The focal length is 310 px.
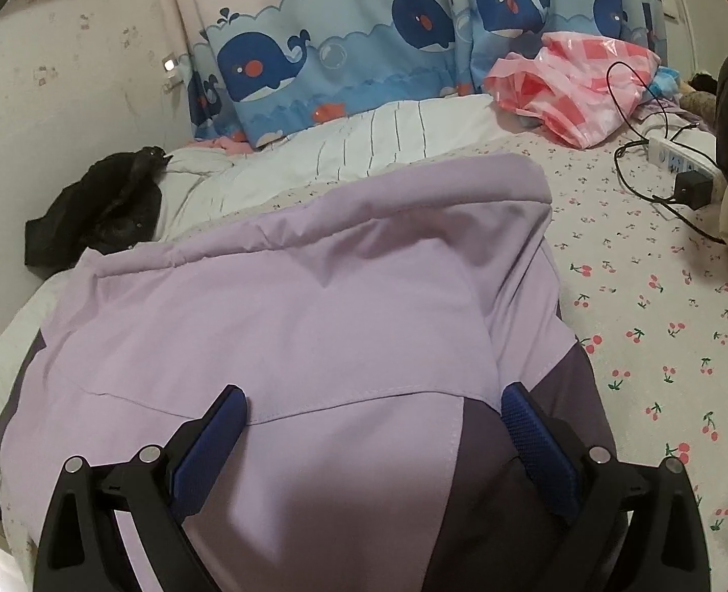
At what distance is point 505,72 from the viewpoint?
461 millimetres

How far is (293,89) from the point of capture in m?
0.800

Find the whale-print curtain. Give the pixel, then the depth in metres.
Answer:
(353,55), 0.732 metres

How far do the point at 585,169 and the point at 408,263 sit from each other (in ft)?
1.163

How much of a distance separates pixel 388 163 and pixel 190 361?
1.716 feet

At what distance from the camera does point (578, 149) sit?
0.378 meters

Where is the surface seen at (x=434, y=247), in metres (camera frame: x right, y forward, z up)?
(0.036, 0.154, 0.025)

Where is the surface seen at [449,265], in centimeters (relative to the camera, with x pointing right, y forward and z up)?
(4.1, 14.8, 1.5)

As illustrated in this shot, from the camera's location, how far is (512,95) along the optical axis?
479mm

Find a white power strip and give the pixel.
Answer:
[679,157]

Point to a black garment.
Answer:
[98, 208]

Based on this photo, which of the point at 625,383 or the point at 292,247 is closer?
the point at 625,383

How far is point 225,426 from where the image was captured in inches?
3.76

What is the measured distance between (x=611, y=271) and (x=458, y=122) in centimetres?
52.1

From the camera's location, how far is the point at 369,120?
2.170ft

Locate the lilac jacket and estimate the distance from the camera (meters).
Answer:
(297,325), 0.152 meters

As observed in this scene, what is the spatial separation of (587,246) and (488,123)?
461mm

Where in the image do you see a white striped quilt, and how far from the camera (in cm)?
(383, 137), 60.7 cm

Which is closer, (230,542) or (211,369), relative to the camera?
(230,542)

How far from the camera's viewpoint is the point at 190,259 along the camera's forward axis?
23.7 centimetres

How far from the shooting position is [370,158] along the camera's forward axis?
58.5 centimetres

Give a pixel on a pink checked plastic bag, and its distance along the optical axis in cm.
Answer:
[577,85], 38.3 cm

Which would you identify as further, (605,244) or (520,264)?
(605,244)
